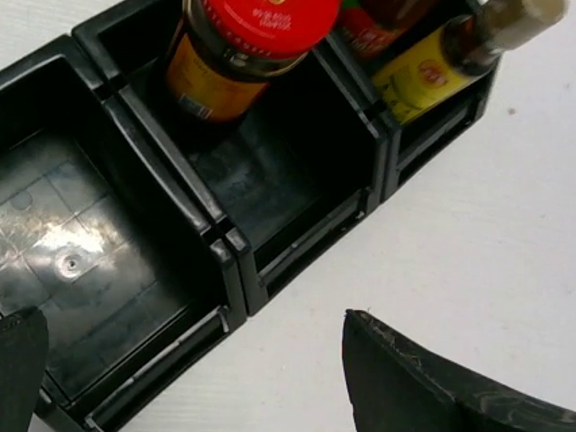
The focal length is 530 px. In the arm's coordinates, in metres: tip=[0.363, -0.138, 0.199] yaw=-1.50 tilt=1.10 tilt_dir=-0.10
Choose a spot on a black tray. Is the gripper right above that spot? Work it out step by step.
Black tray: at (25, 192)
Where the gripper would land: (105, 339)
Offset right in the image ≈ -0.052 m
Offset up in the image ≈ 0.086 m
Image right, in the arm's axes = (cos(yaw), sin(yaw)) = (cos(-1.50), sin(-1.50)) = (0.071, -0.997)
Image up, in the arm's axes = (-sin(yaw), cos(yaw)) = (0.997, 0.071)
Move = offset right × image right + offset up × image up = -0.052 × (0.071, -0.997) + 0.086 × (0.997, 0.071) = (0.082, 0.058) m
New position = tip + move = (0.363, -0.138) + (0.082, 0.058) = (0.445, -0.080) m
Length of the move = √(0.082² + 0.058²) = 0.100 m
Lined up (within 0.02 m)? 0.100 ≥ 0.02, so no
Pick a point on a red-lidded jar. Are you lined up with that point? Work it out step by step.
Red-lidded jar: at (262, 0)
Where the gripper would land: (105, 339)
Offset right in the image ≈ 0.041 m
Offset up in the image ≈ 0.138 m
Image right, in the arm's axes = (cos(yaw), sin(yaw)) = (cos(-1.50), sin(-1.50)) = (0.071, -0.997)
Image up, in the arm's axes = (-sin(yaw), cos(yaw)) = (0.997, 0.071)
Move = offset right × image right + offset up × image up = 0.041 × (0.071, -0.997) + 0.138 × (0.997, 0.071) = (0.140, -0.031) m
New position = tip + move = (0.363, -0.138) + (0.140, -0.031) = (0.503, -0.169) m
Length of the move = √(0.140² + (-0.031)²) = 0.143 m
Lined up (within 0.02 m)? 0.143 ≥ 0.02, so no
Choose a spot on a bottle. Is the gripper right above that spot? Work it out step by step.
Bottle: at (463, 50)
Where the gripper would land: (105, 339)
Offset right in the image ≈ 0.169 m
Offset up in the image ≈ 0.154 m
Image right, in the arm's axes = (cos(yaw), sin(yaw)) = (cos(-1.50), sin(-1.50)) = (0.071, -0.997)
Image up, in the arm's axes = (-sin(yaw), cos(yaw)) = (0.997, 0.071)
Move = offset right × image right + offset up × image up = 0.169 × (0.071, -0.997) + 0.154 × (0.997, 0.071) = (0.166, -0.158) m
New position = tip + move = (0.363, -0.138) + (0.166, -0.158) = (0.529, -0.296) m
Length of the move = √(0.166² + (-0.158)²) = 0.229 m
Lined up (within 0.02 m)? 0.229 ≥ 0.02, so no
